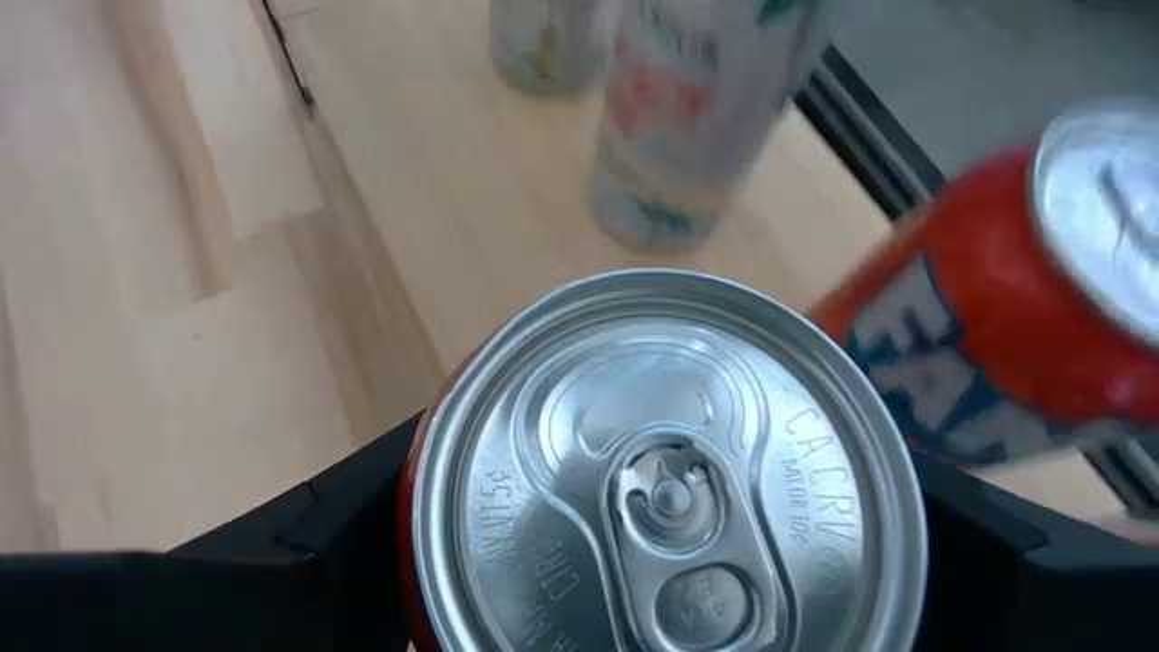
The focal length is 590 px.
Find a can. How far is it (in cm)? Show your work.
Pixel: (661, 497)
Edges: (410, 460), (908, 460)
Size in pixels = 908 − 410 = 498 px
Physical size ≈ 5.7 cm
Distance from the camera = focal length × physical size / size in pixels = 590 × 5.7 / 498 = 6.8 cm
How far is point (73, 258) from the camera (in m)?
0.261
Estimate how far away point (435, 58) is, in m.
0.267
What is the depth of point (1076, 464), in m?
0.244
